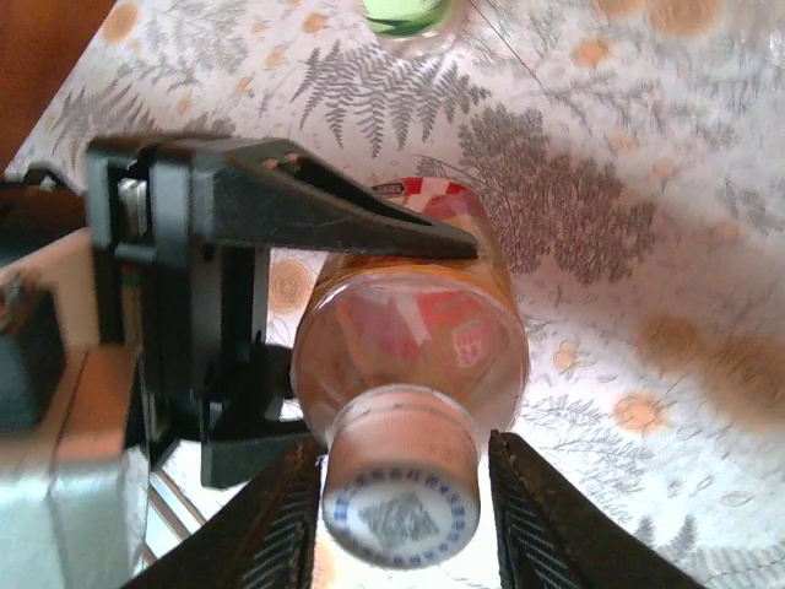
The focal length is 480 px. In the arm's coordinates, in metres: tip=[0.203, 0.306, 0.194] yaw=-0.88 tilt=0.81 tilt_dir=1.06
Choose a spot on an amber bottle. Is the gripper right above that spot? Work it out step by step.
Amber bottle: at (417, 331)
Spot straight below the gripper: (404, 458)
Error right in the picture ≈ -0.001 m
Error up in the picture ≈ 0.028 m
Picture right, in the arm's axes = (cos(yaw), sin(yaw)) = (cos(-0.88), sin(-0.88)) = (0.637, -0.771)
Picture up, in the arm's axes = (-sin(yaw), cos(yaw)) = (0.771, 0.637)
Move = error right × picture right + error up × picture up = -0.001 × (0.637, -0.771) + 0.028 × (0.771, 0.637) = (0.021, 0.019) m
Goal = tip + move = (0.203, 0.306) + (0.021, 0.019) = (0.224, 0.325) m
Length of the move = √(0.021² + 0.019²) = 0.028 m
Lined up (within 0.02 m)? 0.028 ≥ 0.02, so no
